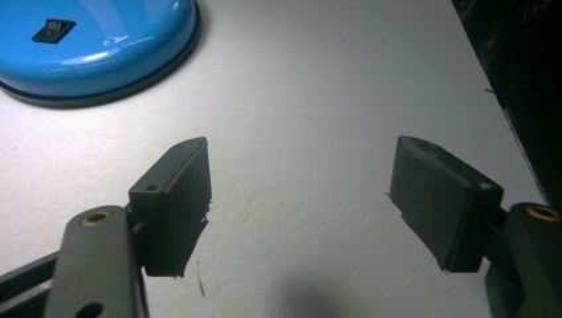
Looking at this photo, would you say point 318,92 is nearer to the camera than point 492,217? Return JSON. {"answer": false}
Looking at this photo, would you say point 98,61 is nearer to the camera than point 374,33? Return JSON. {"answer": true}
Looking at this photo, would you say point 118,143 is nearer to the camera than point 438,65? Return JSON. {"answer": true}
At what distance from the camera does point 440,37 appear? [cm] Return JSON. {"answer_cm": 20.9}
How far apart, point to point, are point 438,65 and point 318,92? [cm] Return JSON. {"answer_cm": 8.6}
